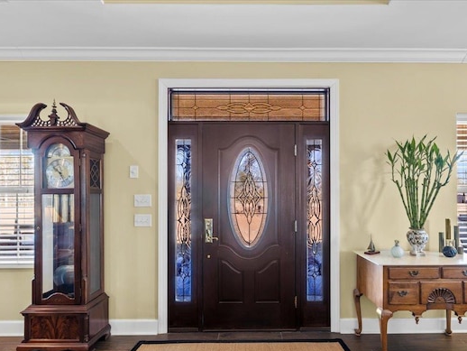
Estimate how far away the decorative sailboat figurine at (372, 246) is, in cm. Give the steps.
Opposite edges: (371, 234), (371, 255)
Actual size ~ 18.7 cm
Size in the image = 255 - 234 = 21 px
Focal length ~ 400 px
Depth = focal length * actual size / size in the image = 400 * 18.7 / 21 = 356.2 cm
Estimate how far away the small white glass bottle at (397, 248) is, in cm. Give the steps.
Opposite edges: (397, 239), (397, 258)
Actual size ~ 15.4 cm
Size in the image = 258 - 239 = 19 px
Depth = focal length * actual size / size in the image = 400 * 15.4 / 19 = 324.2 cm
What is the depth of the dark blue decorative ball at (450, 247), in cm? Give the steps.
Opposite edges: (450, 239), (450, 257)
Actual size ~ 16.0 cm
Size in the image = 257 - 239 = 18 px
Depth = focal length * actual size / size in the image = 400 * 16.0 / 18 = 355.6 cm
